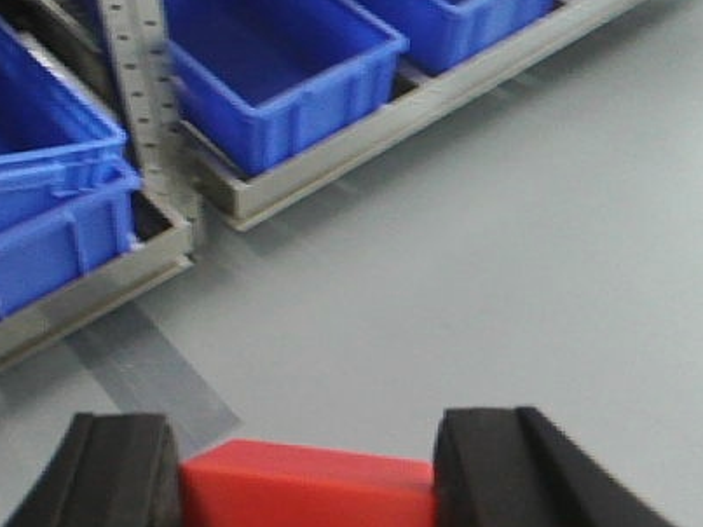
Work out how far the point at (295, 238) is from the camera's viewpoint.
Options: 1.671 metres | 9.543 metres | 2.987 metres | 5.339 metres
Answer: 1.671 metres
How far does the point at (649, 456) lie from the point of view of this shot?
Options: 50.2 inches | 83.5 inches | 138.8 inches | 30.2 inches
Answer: 50.2 inches
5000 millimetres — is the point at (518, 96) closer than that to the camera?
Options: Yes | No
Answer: Yes
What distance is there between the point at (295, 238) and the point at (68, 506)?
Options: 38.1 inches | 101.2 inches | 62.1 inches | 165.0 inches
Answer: 62.1 inches
